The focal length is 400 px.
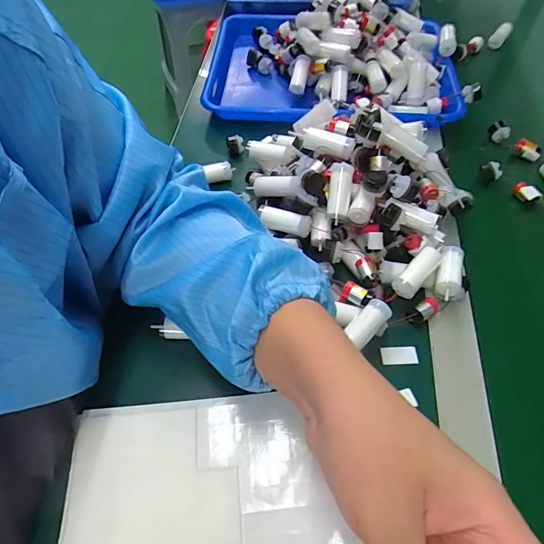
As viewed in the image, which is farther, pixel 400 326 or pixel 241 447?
pixel 400 326

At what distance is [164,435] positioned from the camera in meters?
0.306

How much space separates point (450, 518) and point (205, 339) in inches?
6.99

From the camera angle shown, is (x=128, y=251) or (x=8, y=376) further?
(x=128, y=251)

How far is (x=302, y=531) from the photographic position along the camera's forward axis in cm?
27.1

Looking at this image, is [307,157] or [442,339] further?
[307,157]

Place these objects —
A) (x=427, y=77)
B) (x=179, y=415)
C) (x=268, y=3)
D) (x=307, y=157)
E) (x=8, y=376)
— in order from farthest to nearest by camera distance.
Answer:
(x=268, y=3) > (x=427, y=77) > (x=307, y=157) > (x=179, y=415) > (x=8, y=376)

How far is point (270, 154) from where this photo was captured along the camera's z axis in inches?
17.44

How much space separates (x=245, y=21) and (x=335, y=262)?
1.588ft

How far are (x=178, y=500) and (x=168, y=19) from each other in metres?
1.707

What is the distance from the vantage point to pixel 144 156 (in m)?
0.280

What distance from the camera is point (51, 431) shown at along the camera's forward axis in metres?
0.267

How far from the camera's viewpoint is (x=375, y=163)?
377mm

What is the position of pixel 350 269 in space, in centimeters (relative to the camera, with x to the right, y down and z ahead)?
(7.3, -0.2, 37.4)

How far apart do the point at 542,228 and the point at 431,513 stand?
409mm

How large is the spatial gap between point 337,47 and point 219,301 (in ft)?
1.370

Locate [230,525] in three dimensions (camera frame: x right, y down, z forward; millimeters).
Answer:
(-28, 174, 276)

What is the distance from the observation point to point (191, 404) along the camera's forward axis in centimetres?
32.0

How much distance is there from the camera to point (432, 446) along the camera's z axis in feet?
0.594

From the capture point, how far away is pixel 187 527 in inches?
10.86

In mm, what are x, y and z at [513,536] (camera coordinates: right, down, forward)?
(101, 111, 169)

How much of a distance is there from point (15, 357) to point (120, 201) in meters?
0.118

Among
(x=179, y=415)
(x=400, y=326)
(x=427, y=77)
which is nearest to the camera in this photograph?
(x=179, y=415)
